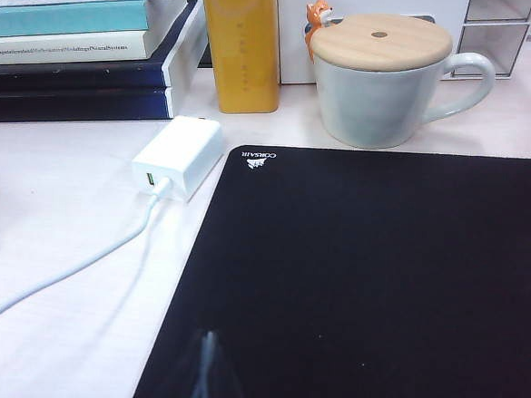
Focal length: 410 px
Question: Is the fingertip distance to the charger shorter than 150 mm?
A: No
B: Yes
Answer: A

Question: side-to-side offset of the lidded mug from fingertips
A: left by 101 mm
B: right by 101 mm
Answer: B

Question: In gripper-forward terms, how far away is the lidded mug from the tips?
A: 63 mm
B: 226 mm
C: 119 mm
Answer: B

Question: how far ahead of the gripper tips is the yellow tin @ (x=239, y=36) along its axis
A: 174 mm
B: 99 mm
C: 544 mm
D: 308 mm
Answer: D

